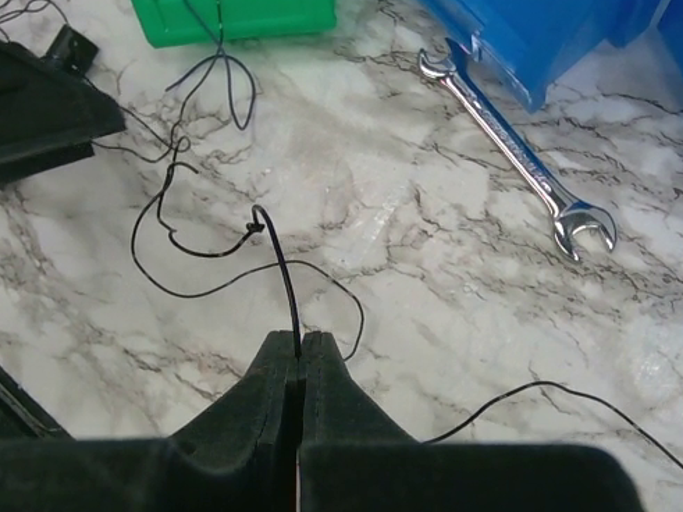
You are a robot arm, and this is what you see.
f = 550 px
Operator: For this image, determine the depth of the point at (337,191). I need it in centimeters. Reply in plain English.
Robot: Close to 32.0cm.
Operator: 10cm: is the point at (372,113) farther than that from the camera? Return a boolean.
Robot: true
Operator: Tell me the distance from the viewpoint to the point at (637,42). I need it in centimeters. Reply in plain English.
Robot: The depth is 29.1cm.
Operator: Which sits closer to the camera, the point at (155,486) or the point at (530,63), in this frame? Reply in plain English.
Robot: the point at (155,486)
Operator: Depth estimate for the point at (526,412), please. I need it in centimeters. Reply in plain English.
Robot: Roughly 27.5cm.
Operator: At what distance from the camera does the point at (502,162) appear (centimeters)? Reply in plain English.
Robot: I'd say 29.8cm.
